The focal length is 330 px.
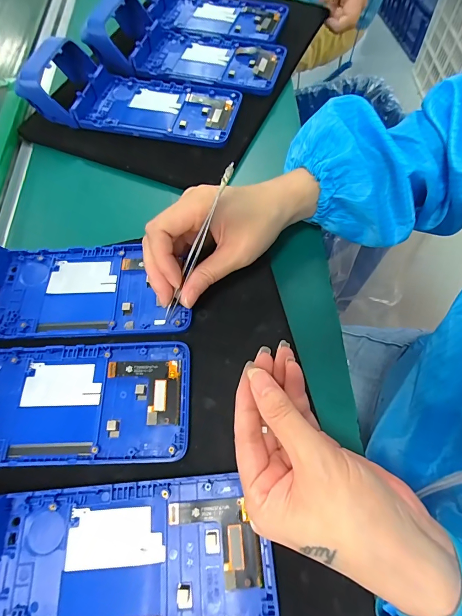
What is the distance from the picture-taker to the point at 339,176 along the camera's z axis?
256 millimetres

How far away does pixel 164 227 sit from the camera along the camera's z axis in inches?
8.25

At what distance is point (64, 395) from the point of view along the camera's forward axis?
0.770ft

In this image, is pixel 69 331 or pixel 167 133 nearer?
pixel 69 331

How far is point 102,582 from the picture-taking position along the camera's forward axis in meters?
0.188

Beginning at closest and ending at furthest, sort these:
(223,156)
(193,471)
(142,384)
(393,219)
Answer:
(193,471), (142,384), (393,219), (223,156)

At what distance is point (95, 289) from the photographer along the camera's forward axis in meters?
0.271

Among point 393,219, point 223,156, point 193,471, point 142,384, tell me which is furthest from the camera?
point 223,156

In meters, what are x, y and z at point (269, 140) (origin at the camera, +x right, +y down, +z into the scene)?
(0.042, -0.182, 0.361)

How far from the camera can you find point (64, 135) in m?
0.361

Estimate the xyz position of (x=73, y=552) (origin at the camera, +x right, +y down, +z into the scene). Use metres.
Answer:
(-0.092, 0.143, 0.194)

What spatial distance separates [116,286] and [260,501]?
0.188 meters

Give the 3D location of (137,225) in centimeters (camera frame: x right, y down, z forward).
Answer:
(-9.8, -8.6, 34.7)

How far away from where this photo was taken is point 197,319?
0.259 meters

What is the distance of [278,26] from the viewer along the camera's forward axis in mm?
415

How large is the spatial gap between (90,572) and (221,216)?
230 millimetres

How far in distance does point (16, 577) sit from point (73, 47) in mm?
474

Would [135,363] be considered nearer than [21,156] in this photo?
Yes

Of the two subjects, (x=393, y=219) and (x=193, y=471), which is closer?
(x=193, y=471)

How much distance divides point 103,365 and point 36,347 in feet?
0.184

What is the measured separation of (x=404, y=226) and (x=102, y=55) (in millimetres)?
382

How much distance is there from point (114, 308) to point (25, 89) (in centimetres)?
25.9

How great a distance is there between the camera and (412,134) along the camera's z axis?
0.847 ft
